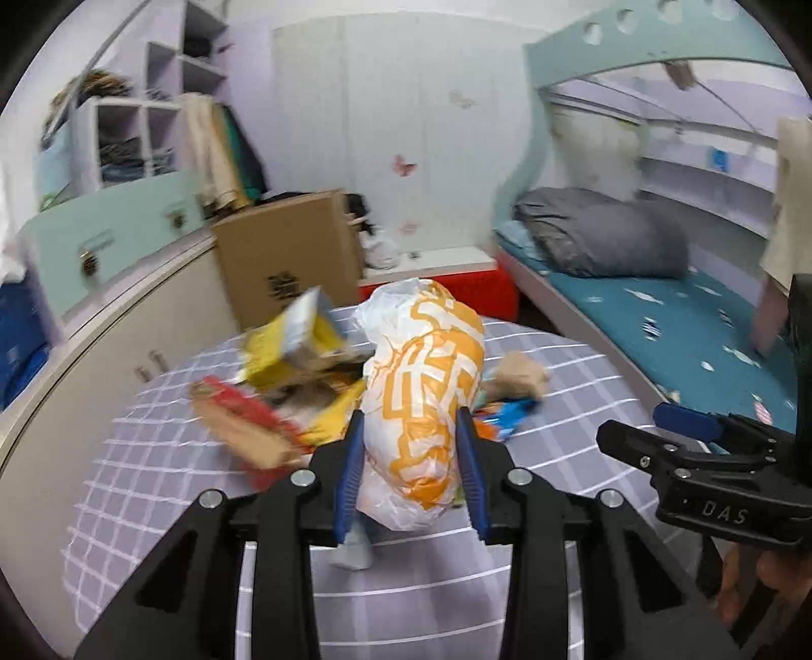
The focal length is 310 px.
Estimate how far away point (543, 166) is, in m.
1.503
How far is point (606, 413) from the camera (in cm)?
23.1
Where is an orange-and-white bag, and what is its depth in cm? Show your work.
Position in the image: (424, 372)
Edge pixels: (361, 405), (472, 403)
Apparent span = sqrt((472 - 361)^2 + (405 - 403)^2) = 111 px
Physical span ≈ 4.6 cm
Distance from the camera = focal length * physical span / apparent span = 310 * 4.6 / 111 = 12.8 cm
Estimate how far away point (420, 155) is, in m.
1.445
